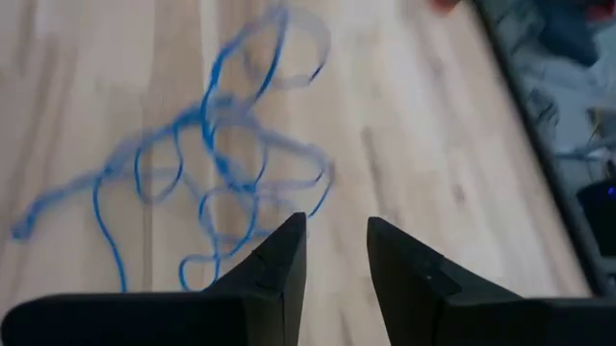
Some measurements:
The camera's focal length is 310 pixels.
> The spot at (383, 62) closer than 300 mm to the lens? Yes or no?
No
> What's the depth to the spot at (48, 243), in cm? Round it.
The camera is 21 cm from the spot at (48, 243).
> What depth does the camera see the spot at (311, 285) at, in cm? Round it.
Depth: 28 cm.
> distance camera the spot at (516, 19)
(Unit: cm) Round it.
Somewhere near 180 cm.
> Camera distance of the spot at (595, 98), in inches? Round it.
Maybe 112 in.
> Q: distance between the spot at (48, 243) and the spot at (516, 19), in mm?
Just about 2314 mm.
